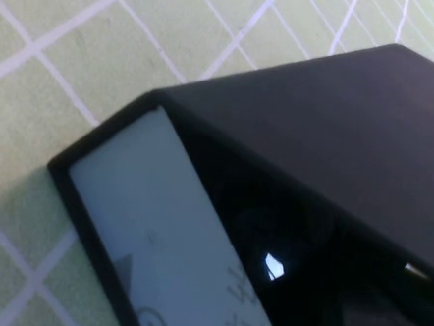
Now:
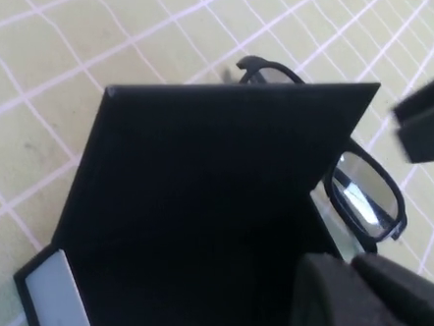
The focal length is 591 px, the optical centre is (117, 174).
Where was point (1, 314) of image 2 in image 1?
[51, 219]
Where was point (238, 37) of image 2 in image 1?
out of view
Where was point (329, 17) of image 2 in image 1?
out of view
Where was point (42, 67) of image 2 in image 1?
out of view
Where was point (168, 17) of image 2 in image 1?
out of view
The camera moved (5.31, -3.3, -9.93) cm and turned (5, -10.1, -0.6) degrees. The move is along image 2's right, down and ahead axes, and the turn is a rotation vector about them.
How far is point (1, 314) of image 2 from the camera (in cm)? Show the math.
Match in image 1: (51, 219)
Lens distortion: small
With the camera's turn undone = (51, 219) rotated by (-5, 10.1, 0.6) degrees = (155, 271)
Parallax in x = 155 - 1 = 154 px
Pixels from centre = 155 - 117 = 38 px
Depth = (focal length × move right - pixels from centre × move ahead) / parallax = (591 × 5.31 - 38 × (-9.93)) / 154 = (3138.21 - (-377.34)) / 154 = 3515.55 / 154 = 22.8 cm
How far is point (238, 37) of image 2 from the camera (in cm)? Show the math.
Match in image 1: out of view, so can't triangulate
Estimated depth ≈ 41.5 cm
